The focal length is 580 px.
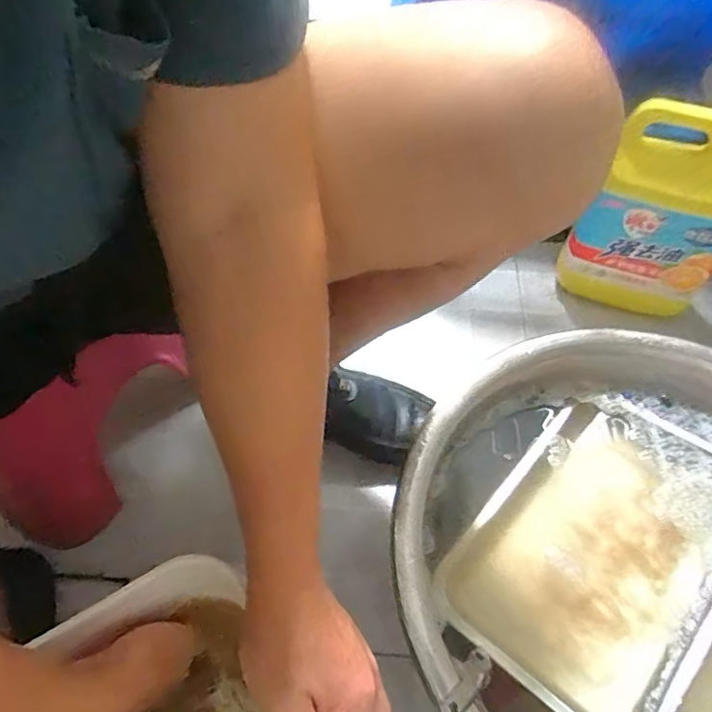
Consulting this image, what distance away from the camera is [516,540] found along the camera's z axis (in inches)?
22.00

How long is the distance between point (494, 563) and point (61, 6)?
20.80 inches

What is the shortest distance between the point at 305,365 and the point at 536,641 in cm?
35.9

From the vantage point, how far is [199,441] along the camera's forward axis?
0.667 meters

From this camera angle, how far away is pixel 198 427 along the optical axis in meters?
0.671

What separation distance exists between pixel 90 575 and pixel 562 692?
0.473 meters

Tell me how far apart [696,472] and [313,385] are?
44.0 centimetres

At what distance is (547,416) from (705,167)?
0.337 metres

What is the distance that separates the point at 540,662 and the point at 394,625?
15.3 centimetres

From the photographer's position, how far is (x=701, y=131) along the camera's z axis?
2.150ft

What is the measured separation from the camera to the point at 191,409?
2.218 feet

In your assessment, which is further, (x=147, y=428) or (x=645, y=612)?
(x=147, y=428)

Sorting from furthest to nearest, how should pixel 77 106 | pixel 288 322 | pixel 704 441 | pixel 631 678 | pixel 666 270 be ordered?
pixel 666 270
pixel 704 441
pixel 631 678
pixel 288 322
pixel 77 106

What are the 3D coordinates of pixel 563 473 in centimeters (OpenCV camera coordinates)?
(21.1, 12.2, 58.5)

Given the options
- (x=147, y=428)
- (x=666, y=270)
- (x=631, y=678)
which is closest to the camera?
(x=631, y=678)

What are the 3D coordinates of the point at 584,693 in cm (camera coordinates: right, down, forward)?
(19.4, 28.8, 47.9)

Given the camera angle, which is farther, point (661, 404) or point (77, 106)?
point (661, 404)

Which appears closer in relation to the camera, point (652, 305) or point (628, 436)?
point (628, 436)

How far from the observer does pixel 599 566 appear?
538 millimetres

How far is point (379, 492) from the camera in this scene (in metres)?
0.643

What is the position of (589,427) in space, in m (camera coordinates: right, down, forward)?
(0.248, 0.078, 0.613)

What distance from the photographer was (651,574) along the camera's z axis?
0.537 meters

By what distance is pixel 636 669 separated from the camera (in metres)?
0.480
